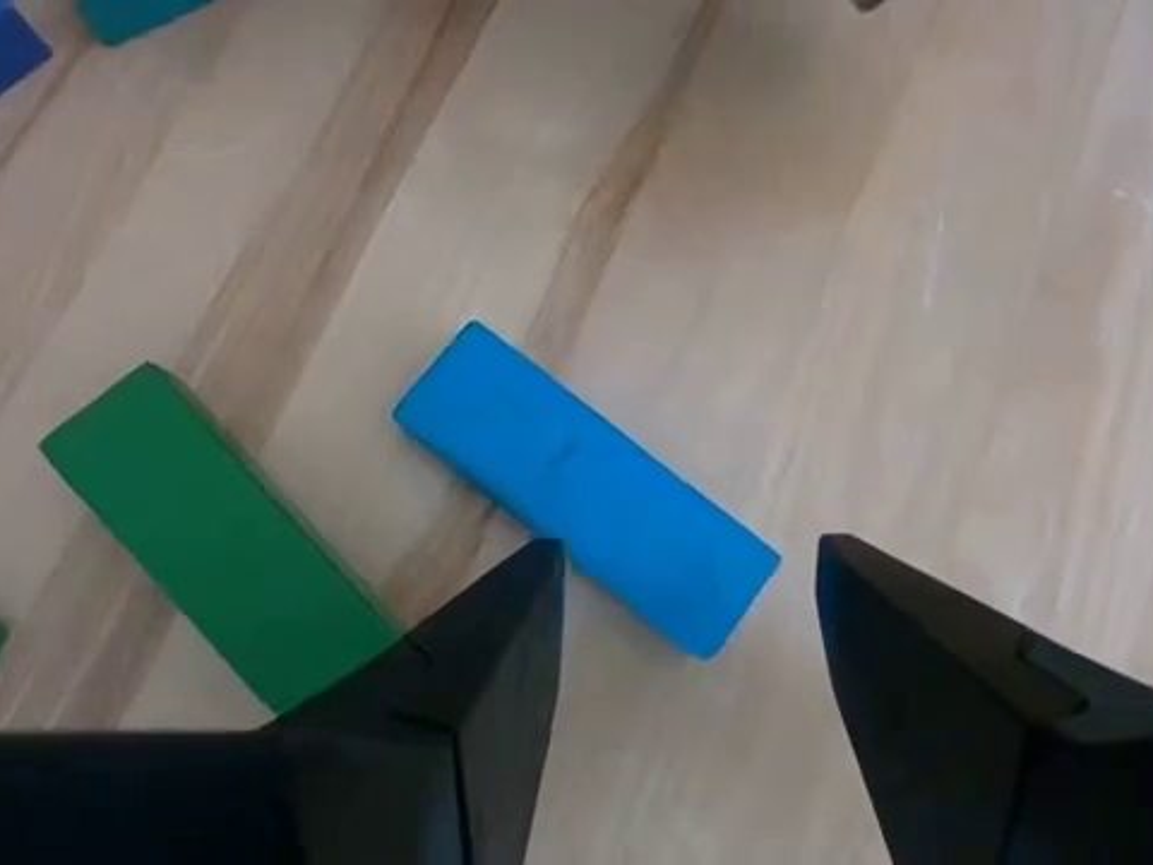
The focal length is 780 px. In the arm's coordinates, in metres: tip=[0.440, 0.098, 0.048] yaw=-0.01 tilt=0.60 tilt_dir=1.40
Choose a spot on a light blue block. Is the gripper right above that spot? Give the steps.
Light blue block: at (589, 491)
Going straight down, the gripper lands at: (650, 580)
Gap right in the image ≈ -0.011 m
Gap up in the image ≈ 0.016 m
Image right, in the arm's axes = (cos(yaw), sin(yaw)) = (cos(-0.01), sin(-0.01)) = (1.000, -0.010)
Image up, in the arm's axes = (-sin(yaw), cos(yaw)) = (0.010, 1.000)
Move = gap right · image right + gap up · image up = -0.011 · (1.000, -0.010) + 0.016 · (0.010, 1.000) = (-0.011, 0.016) m
Goal = tip + move = (0.440, 0.098) + (-0.011, 0.016) = (0.429, 0.114) m
Distance to move = √((-0.011)² + 0.016²) = 0.019 m
Lined up (within 0.02 m)? 0.019 < 0.02, so yes
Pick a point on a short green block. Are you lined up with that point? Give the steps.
Short green block: at (214, 541)
Going straight down, the gripper lands at: (650, 580)
Gap right in the image ≈ -0.076 m
Gap up in the image ≈ 0.006 m
Image right, in the arm's axes = (cos(yaw), sin(yaw)) = (cos(-0.01), sin(-0.01)) = (1.000, -0.010)
Image up, in the arm's axes = (-sin(yaw), cos(yaw)) = (0.010, 1.000)
Move = gap right · image right + gap up · image up = -0.076 · (1.000, -0.010) + 0.006 · (0.010, 1.000) = (-0.076, 0.007) m
Goal = tip + move = (0.440, 0.098) + (-0.076, 0.007) = (0.364, 0.105) m
Distance to move = √((-0.076)² + 0.007²) = 0.076 m
Lined up (within 0.02 m)? 0.076 ≥ 0.02, so no
